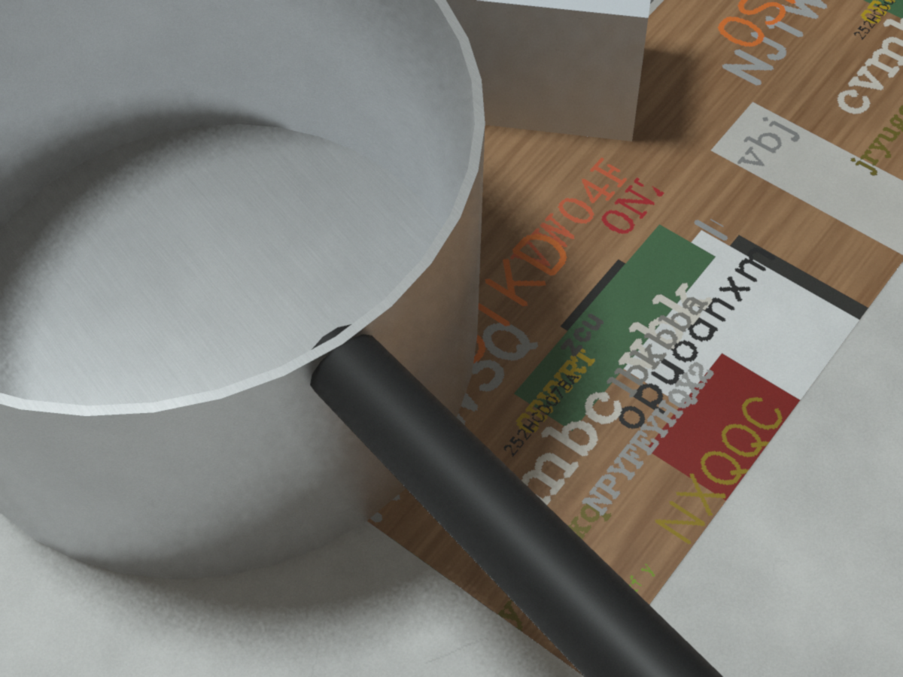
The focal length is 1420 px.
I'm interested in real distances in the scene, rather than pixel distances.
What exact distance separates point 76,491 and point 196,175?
0.18 metres

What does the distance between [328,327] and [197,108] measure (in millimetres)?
111

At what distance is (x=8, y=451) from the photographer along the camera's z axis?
0.40 m

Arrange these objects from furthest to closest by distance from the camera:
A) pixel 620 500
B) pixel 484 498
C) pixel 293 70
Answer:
1. pixel 293 70
2. pixel 620 500
3. pixel 484 498

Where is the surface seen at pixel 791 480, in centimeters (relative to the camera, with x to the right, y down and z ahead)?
(11.5, 4.8, 47.8)

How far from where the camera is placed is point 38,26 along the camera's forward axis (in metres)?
0.49

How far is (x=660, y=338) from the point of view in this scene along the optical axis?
0.51 meters

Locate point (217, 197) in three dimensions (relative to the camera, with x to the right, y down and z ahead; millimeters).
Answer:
(-90, -54, 542)

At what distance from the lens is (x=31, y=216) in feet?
1.77

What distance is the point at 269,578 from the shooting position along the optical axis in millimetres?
463

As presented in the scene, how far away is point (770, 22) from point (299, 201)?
8.37 inches

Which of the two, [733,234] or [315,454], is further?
[733,234]

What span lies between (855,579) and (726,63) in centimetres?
22.6

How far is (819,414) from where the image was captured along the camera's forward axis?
0.49 metres

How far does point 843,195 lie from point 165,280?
10.15 inches

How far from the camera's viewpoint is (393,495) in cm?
47.5

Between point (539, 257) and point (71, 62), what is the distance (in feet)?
0.61

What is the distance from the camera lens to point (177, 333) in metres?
0.51

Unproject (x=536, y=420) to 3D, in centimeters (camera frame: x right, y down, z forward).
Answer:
(3.0, 2.8, 49.2)

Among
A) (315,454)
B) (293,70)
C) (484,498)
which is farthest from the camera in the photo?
(293,70)

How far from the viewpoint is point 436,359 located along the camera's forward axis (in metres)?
0.43

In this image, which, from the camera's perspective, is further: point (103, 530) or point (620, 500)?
point (620, 500)

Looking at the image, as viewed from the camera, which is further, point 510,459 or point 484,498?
point 510,459
